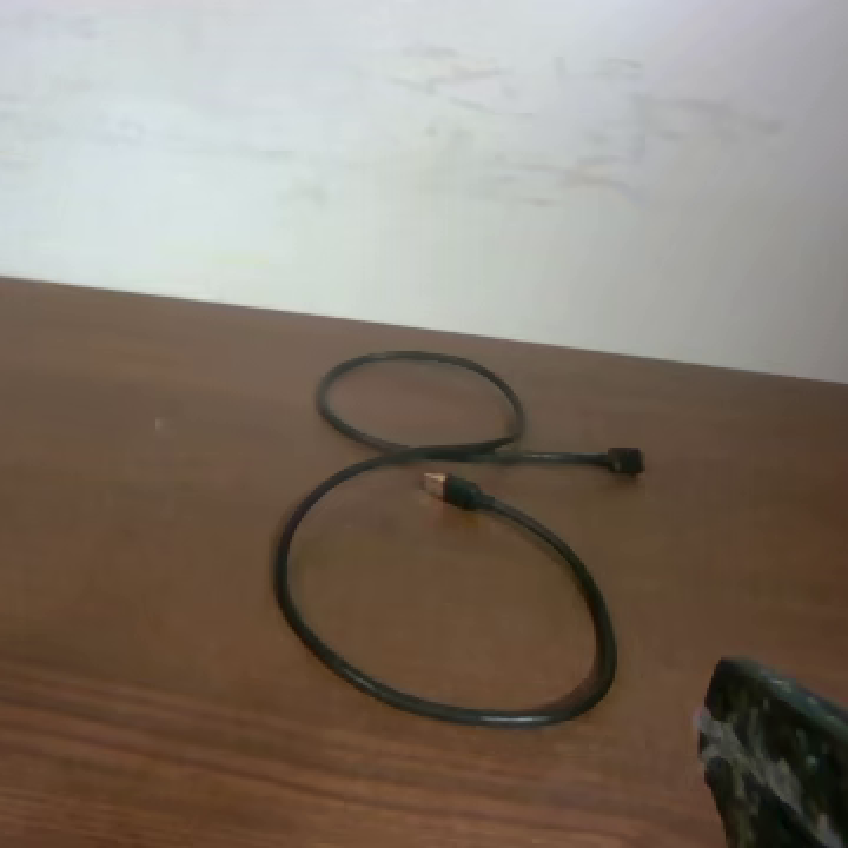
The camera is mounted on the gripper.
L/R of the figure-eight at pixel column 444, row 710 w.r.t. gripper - Right.
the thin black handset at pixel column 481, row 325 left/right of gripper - No thin black handset visible.
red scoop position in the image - No red scoop in this image.
